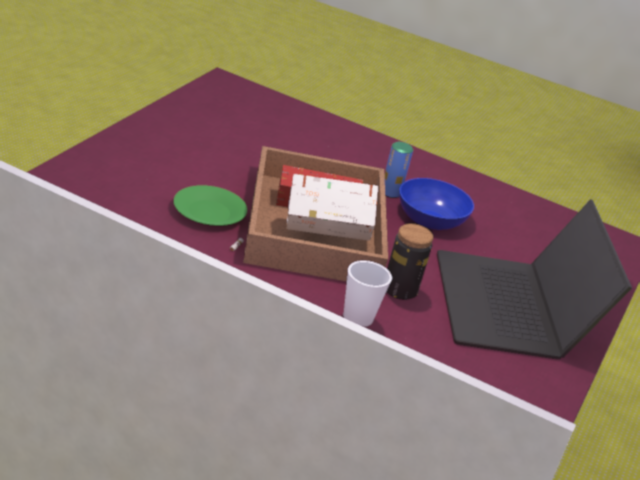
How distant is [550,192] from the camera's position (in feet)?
15.360

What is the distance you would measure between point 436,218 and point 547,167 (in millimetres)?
2441

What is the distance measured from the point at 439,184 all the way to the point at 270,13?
128.78 inches

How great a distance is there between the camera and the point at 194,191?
2.538 m

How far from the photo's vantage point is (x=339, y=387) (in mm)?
1972

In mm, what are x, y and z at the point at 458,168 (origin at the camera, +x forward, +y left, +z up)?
(2934, -368, 190)

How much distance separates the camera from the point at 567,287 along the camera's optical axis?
7.828ft

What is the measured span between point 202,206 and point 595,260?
34.53 inches

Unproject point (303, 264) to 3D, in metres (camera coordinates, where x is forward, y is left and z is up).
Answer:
(2.360, 0.035, -0.052)

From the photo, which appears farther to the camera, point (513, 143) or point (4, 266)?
point (513, 143)

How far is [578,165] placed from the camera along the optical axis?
495.9cm

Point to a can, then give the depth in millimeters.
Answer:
(397,168), 2680 millimeters

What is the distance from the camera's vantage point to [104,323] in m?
2.172

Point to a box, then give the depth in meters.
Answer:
(332, 207), 2.403 meters

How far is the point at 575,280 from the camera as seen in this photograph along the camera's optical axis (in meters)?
2.372

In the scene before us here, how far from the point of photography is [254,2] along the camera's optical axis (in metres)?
5.856

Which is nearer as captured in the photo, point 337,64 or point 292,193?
point 292,193

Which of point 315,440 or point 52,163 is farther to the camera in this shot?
point 52,163

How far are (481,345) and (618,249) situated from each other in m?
0.652
